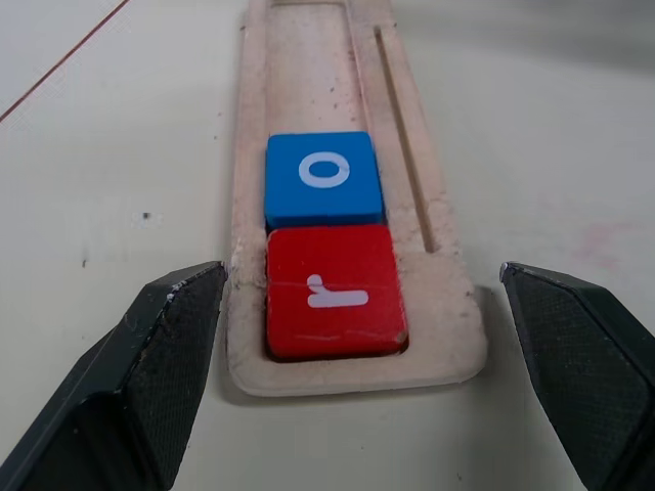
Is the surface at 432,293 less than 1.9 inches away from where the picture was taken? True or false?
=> False.
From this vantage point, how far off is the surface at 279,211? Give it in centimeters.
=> It's roughly 10.4 centimeters from the lens.
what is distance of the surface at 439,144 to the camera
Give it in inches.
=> Depth: 5.1 inches.
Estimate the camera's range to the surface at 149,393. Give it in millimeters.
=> About 62 millimeters from the camera.
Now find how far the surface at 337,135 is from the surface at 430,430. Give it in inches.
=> My estimate is 3.2 inches.
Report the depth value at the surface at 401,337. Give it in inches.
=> Somewhere near 3.5 inches.
